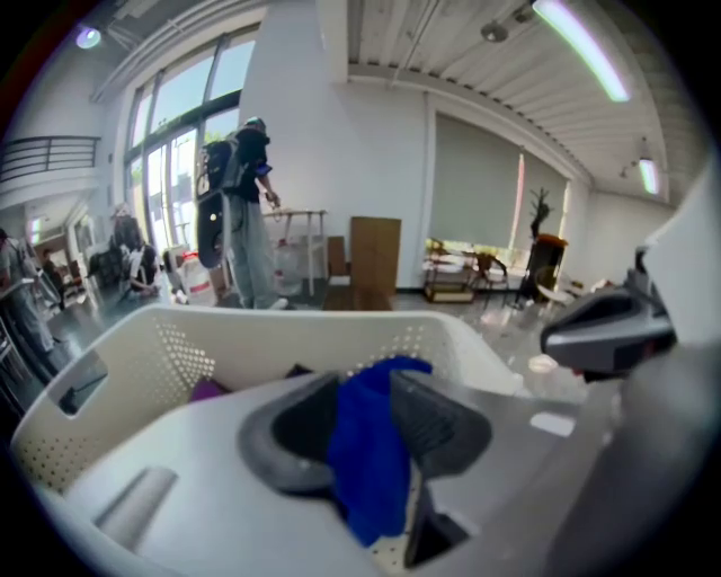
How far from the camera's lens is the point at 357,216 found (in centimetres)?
185.0

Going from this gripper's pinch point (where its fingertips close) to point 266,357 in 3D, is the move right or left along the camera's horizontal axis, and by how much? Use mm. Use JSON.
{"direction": "left", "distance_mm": 105}

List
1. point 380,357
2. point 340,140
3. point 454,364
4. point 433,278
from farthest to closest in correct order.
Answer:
point 433,278
point 340,140
point 380,357
point 454,364

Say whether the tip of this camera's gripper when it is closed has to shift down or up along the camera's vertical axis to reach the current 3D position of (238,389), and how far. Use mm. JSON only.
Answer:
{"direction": "down", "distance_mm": 76}

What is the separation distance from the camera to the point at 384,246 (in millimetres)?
1991

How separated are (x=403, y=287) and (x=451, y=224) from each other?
42.40 inches

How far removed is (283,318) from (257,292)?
1207mm

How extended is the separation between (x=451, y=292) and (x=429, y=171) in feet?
5.103

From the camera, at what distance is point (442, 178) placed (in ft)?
5.845

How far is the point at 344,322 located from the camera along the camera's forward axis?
0.144 m

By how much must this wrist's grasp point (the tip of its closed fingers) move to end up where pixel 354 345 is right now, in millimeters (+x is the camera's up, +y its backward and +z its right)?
(1, -43, -15)

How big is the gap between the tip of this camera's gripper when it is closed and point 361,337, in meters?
0.042

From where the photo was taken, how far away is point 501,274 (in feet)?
7.026

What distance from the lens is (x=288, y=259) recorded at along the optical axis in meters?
1.443

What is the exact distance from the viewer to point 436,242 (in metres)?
1.973

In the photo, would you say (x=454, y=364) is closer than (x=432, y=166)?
Yes

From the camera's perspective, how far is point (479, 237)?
212.5 centimetres

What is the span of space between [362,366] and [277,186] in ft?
7.097

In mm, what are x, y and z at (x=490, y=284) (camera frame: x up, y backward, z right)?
(58, -1825, 1615)

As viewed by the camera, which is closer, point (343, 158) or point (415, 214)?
point (343, 158)

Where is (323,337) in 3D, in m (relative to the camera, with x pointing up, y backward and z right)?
(-0.044, -0.148, -0.034)

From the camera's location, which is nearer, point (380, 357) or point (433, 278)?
point (380, 357)

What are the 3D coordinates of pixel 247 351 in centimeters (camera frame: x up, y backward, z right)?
(-6.3, -14.8, -11.7)

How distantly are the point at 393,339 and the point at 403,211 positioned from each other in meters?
2.054

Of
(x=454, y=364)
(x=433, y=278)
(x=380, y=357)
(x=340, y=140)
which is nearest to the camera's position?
(x=454, y=364)

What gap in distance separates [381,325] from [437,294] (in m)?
2.137

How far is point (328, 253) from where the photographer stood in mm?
1964
